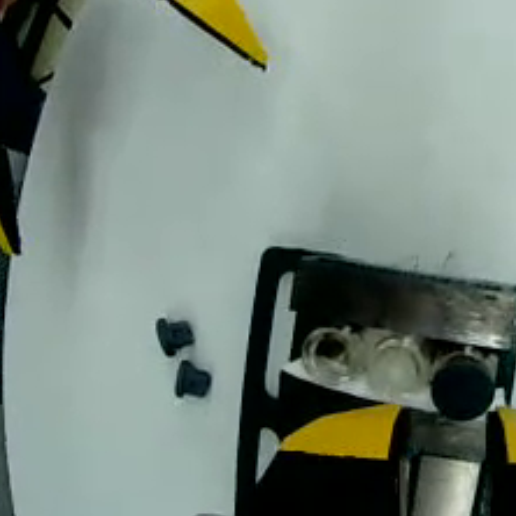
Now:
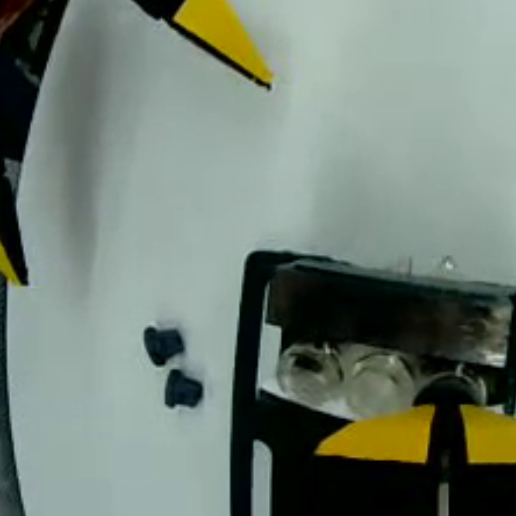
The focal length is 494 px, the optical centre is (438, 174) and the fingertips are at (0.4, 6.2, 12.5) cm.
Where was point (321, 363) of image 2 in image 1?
[345, 345]
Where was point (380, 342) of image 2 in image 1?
[395, 326]
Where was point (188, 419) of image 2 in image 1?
[195, 409]
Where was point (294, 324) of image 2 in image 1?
[314, 309]
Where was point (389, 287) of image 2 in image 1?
[402, 276]
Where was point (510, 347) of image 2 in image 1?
[510, 336]
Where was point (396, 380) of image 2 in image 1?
[413, 362]
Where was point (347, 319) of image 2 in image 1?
[369, 302]
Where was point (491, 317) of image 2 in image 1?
[497, 303]
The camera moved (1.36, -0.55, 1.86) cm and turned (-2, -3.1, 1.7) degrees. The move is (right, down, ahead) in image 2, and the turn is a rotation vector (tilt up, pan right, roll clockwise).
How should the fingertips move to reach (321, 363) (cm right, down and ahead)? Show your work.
Match in image 1: (345, 345)
Lens distortion: significant, but it mostly cancels in the depth
Corrected for the turn = (345, 345) rotated by (2, 3.1, -1.7) degrees = (378, 327)
Disparity in x = 378 - 321 = 57 px
Pixels from centre = 378 - 438 = -60 px
Depth = (focal length × move right - pixels from centre × move ahead) / disparity = (494 × 1.36 - (-60) × 1.86) / 57 = (671.84 - (-111.6)) / 57 = 783.44 / 57 = 13.7 cm
Right of the camera ≈ -3.5 cm
Down from the camera ≈ 5.7 cm
From the fingertips = (right, down, depth) - fingertips = (-3.5, 5.7, 13.7) - (0.4, 6.2, 12.5) = (-3.9, -0.5, 1.2) cm
Is that point where the fingertips would close? maybe
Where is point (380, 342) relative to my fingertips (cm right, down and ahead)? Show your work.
Match in image 1: (395, 326)
Lens distortion: small
Corrected for the turn = (395, 326) rotated by (2, 3.1, -1.7) degrees = (426, 308)
Disparity in x = 426 - 380 = 46 px
Pixels from centre = 426 - 438 = -12 px
Depth = (focal length × move right - pixels from centre × move ahead) / disparity = (494 × 1.36 - (-12) × 1.86) / 46 = (671.84 - (-22.32)) / 46 = 694.16 / 46 = 15.1 cm
Right of the camera ≈ -1.9 cm
Down from the camera ≈ 5.4 cm
From the fingertips = (right, down, depth) - fingertips = (-1.9, 5.4, 15.1) - (0.4, 6.2, 12.5) = (-2.3, -0.8, 2.6) cm
Is that point where the fingertips would close? no
